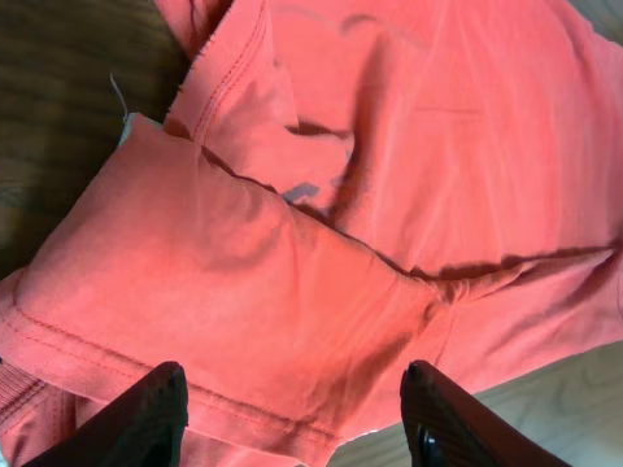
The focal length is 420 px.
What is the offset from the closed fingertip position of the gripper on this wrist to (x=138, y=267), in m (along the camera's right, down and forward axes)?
(-0.062, -0.021, 0.063)

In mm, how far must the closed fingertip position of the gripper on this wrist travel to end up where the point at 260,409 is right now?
131

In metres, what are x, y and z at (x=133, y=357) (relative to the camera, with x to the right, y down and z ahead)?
(-0.072, 0.050, 0.165)

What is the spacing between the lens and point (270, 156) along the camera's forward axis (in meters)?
0.220

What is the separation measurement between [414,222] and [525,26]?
245 millimetres

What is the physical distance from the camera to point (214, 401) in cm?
19.5

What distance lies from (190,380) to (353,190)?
0.139 meters

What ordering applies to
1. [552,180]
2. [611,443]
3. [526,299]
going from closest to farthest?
[526,299]
[552,180]
[611,443]

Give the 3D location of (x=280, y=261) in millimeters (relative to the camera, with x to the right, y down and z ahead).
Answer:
(-15, 14, 205)

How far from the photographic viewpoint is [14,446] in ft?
0.498

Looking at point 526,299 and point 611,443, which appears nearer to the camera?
point 526,299

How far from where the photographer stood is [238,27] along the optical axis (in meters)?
0.201

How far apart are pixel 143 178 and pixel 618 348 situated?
0.662m

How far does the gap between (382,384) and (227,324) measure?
0.396 feet

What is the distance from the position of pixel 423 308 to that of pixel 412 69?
16.5 cm

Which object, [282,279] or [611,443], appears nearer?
[282,279]

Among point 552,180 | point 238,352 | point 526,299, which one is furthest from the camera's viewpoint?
point 552,180

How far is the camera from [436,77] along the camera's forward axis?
312 mm

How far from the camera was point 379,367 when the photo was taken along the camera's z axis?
26.3cm

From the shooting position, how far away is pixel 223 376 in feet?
0.649

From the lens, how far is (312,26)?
24.0cm

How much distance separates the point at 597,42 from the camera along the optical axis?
503 millimetres

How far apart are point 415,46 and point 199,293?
0.756 ft

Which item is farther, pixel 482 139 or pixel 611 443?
pixel 611 443

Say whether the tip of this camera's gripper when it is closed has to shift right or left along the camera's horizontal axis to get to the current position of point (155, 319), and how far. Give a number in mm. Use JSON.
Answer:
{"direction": "left", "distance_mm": 59}

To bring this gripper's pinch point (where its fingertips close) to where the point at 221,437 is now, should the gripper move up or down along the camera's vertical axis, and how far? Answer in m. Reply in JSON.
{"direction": "down", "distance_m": 0.063}

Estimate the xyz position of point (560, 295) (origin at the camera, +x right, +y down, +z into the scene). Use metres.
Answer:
(0.264, 0.066, 0.455)
